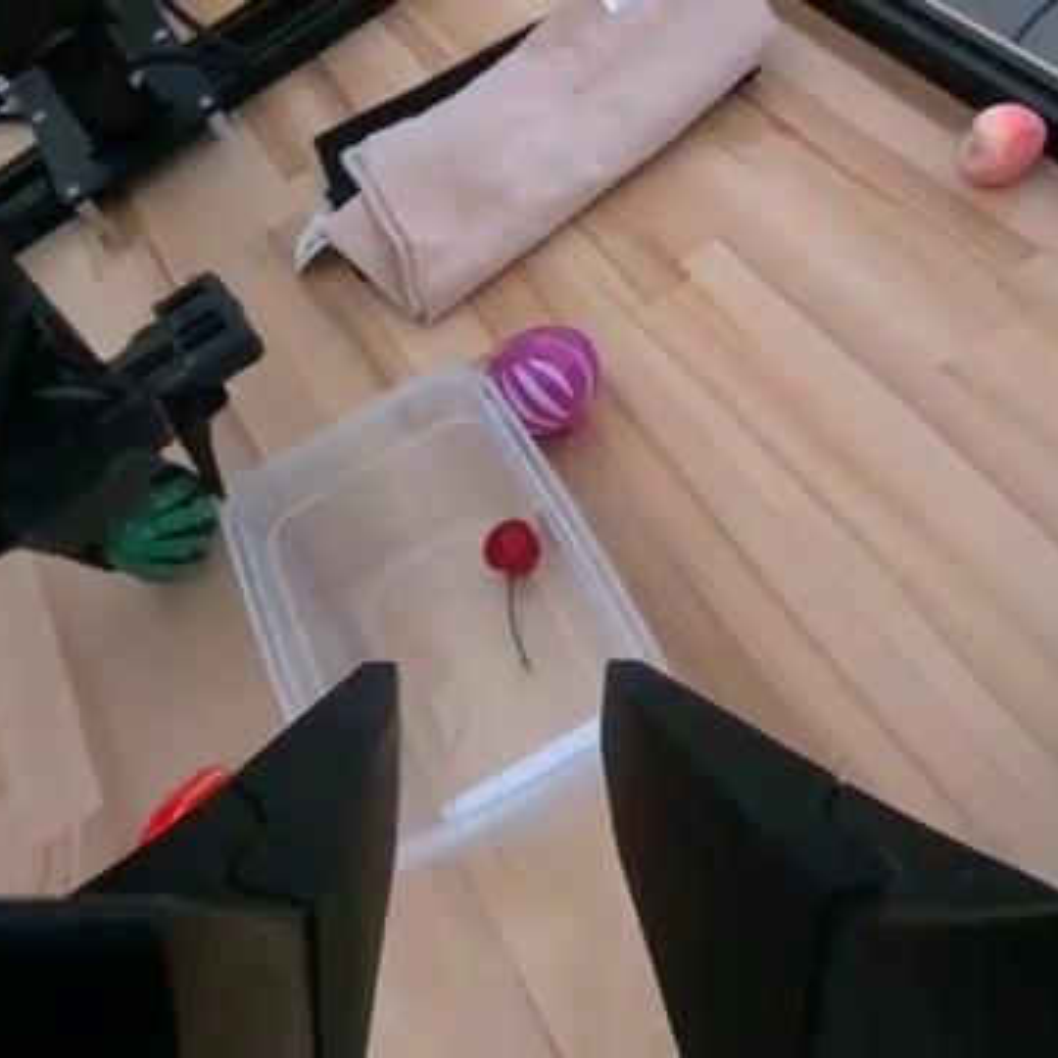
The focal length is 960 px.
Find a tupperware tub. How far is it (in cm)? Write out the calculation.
Position in the image: (362, 515)
Edge pixels: (326, 433), (541, 797)
Apparent span = √((541 - 326)² + (797 - 433)²) = 423 px
Real span ≈ 16.8 cm
Distance = focal length × real span / apparent span = 960 × 16.8 / 423 = 38.1 cm
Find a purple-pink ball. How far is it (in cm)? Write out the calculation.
Position in the image: (545, 365)
Edge pixels: (524, 334), (581, 419)
Apparent span = √((581 - 524)² + (419 - 334)²) = 102 px
Real span ≈ 4.6 cm
Distance = focal length × real span / apparent span = 960 × 4.6 / 102 = 43.3 cm
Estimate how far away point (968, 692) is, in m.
0.342
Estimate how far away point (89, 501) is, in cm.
34.4
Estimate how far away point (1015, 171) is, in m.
0.426
